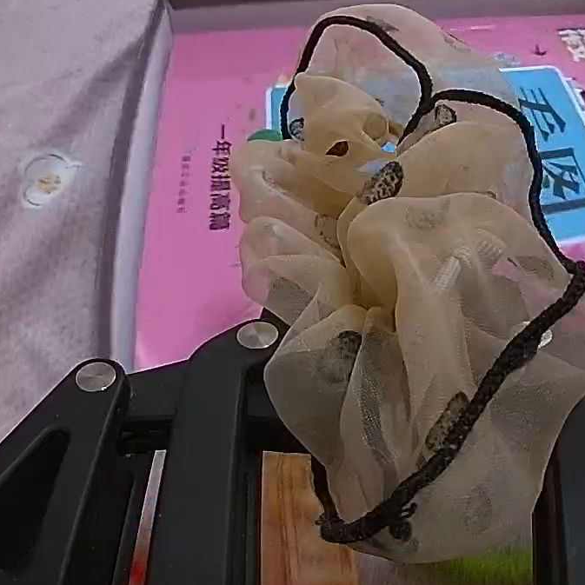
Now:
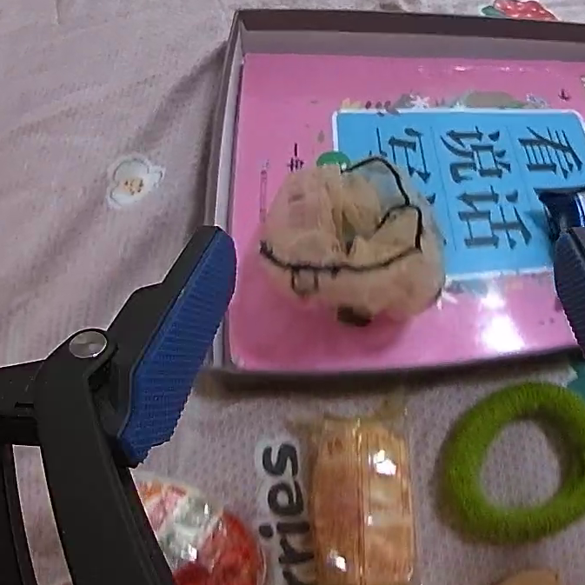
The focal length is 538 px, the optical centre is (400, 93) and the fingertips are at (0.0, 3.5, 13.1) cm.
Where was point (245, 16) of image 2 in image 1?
out of view
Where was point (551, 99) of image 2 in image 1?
[523, 56]
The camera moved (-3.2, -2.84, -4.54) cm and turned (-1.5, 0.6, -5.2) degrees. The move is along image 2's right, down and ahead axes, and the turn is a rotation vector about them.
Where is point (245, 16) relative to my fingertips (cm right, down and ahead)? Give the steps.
Match in image 1: out of view, so can't triangulate
Depth ≈ 33.6 cm
Right of the camera ≈ -10.0 cm
Down from the camera ≈ -5.0 cm
Offset = (right, down, depth) − fingertips = (-10.0, -5.0, 33.6) − (0.0, 3.5, 13.1) = (-10.0, -8.5, 20.5) cm
Would the fingertips close on that exact spot? no
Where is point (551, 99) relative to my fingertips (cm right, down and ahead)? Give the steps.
Match in image 1: (523, 56)
Lens distortion: small
Corrected for the turn = (523, 56) rotated by (1.5, -0.6, 5.2) degrees = (521, 53)
Disparity in y = 53 − 99 = -46 px
Pixels from centre = 53 − 93 = -40 px
Depth = (focal length × move down − pixels from centre × move ahead) / disparity = (538 × (-2.84) − (-40) × (-4.54)) / (-46) = (-1527.92 − 181.6) / (-46) = -1709.52 / (-46) = 37.2 cm
Right of the camera ≈ 10.8 cm
Down from the camera ≈ 0.5 cm
Offset = (right, down, depth) − fingertips = (10.8, 0.5, 37.2) − (0.0, 3.5, 13.1) = (10.8, -3.0, 24.1) cm
Would the fingertips close on that exact spot? no
